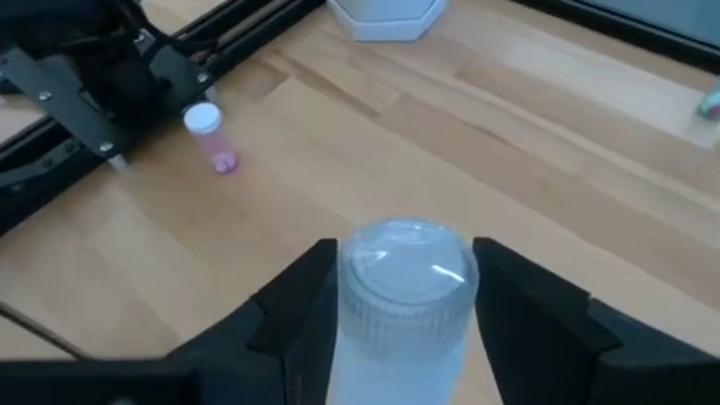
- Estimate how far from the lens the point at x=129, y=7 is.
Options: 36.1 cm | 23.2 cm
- 36.1 cm
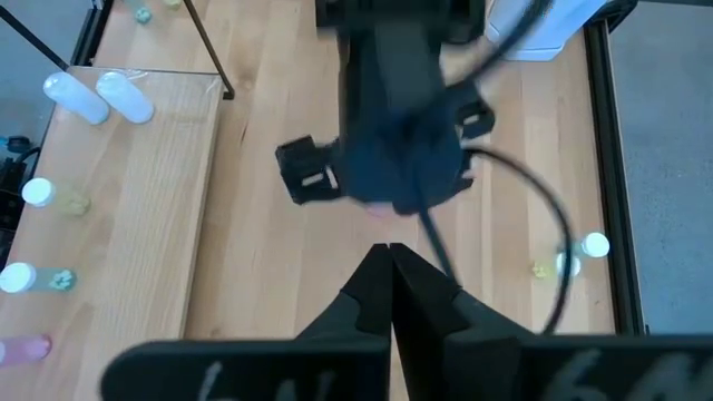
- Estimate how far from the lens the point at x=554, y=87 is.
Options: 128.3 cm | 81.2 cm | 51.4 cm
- 51.4 cm
